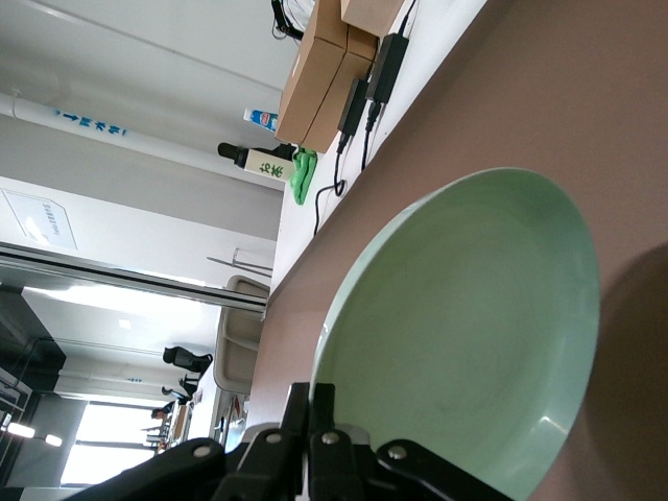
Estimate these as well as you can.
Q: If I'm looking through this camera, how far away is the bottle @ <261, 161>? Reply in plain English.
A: Somewhere near 1.173 m.
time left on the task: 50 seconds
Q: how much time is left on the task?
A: there are 50 seconds left.
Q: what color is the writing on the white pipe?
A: the writing on the pipe is blue.
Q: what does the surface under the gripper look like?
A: it's a plain brown tabletop.
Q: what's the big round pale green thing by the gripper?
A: it looks like a plate or shallow dish.
